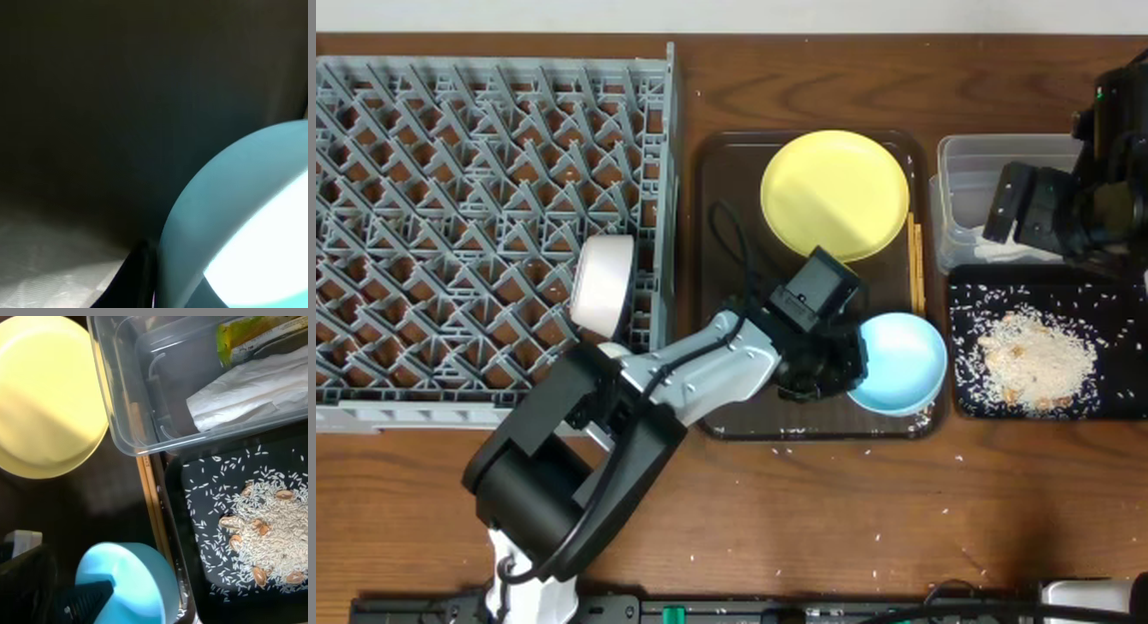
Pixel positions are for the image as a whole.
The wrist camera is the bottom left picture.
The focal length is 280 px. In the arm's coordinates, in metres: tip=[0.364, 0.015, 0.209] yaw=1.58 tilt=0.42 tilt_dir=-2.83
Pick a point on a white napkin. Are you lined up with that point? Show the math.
White napkin: pixel (285, 371)
Spot straight below the gripper: (214, 495)
Offset right in the picture ≈ 0.068 m
Offset up in the picture ≈ 0.124 m
Picture right, in the arm's axes = (cos(yaw), sin(yaw)) = (cos(1.58), sin(1.58)) = (-0.009, 1.000)
Picture up, in the arm's axes = (-sin(yaw), cos(yaw)) = (-1.000, -0.009)
Move = offset right * picture right + offset up * picture up = 0.068 * (-0.009, 1.000) + 0.124 * (-1.000, -0.009) = (-0.125, 0.067) m
Goal = tip + move = (0.364, 0.015) + (-0.125, 0.067) = (0.239, 0.082) m
Distance to move = sqrt((-0.125)^2 + 0.067^2) = 0.142 m
Lined up (within 0.02 m)? 0.142 >= 0.02, so no
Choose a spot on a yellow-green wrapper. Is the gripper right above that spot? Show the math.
Yellow-green wrapper: pixel (260, 333)
Spot straight below the gripper: (214, 495)
Offset right in the picture ≈ 0.044 m
Offset up in the picture ≈ 0.162 m
Picture right, in the arm's axes = (cos(yaw), sin(yaw)) = (cos(1.58), sin(1.58)) = (-0.009, 1.000)
Picture up, in the arm's axes = (-sin(yaw), cos(yaw)) = (-1.000, -0.009)
Move = offset right * picture right + offset up * picture up = 0.044 * (-0.009, 1.000) + 0.162 * (-1.000, -0.009) = (-0.162, 0.043) m
Goal = tip + move = (0.364, 0.015) + (-0.162, 0.043) = (0.202, 0.058) m
Distance to move = sqrt((-0.162)^2 + 0.043^2) = 0.168 m
Lined up (within 0.02 m)? 0.168 >= 0.02, so no
